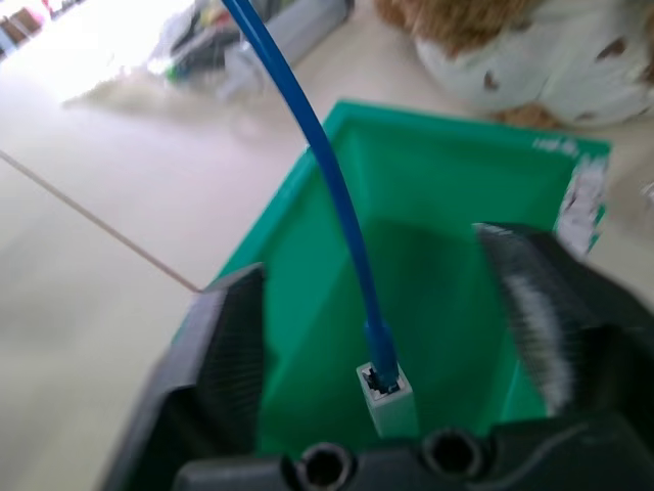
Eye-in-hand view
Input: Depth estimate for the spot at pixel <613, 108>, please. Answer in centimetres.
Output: 20.4 centimetres
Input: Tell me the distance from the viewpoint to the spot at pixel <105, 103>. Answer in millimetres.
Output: 382 millimetres
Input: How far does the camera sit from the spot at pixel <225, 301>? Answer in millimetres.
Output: 79 millimetres
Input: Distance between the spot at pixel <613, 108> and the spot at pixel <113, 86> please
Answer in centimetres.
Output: 41.5 centimetres
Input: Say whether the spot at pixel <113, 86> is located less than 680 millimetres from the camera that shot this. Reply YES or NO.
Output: YES
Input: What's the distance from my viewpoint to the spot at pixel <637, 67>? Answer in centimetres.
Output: 18.6 centimetres
